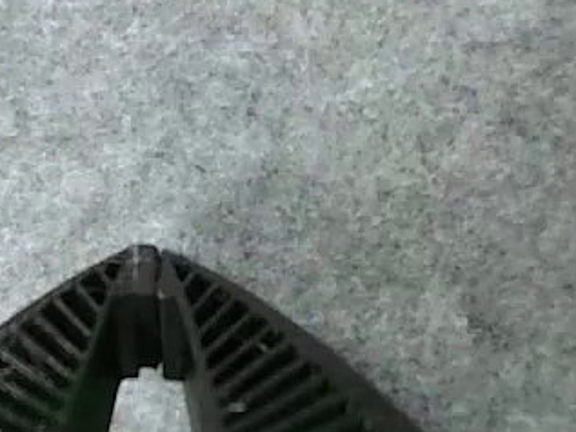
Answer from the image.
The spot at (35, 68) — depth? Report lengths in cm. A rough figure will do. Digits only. 14
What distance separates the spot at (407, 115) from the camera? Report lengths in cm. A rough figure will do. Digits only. 13
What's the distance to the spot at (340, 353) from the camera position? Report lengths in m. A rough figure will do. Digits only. 0.14
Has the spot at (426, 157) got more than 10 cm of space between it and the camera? yes
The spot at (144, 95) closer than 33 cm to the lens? yes
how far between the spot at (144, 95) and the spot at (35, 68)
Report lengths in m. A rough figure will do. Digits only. 0.02
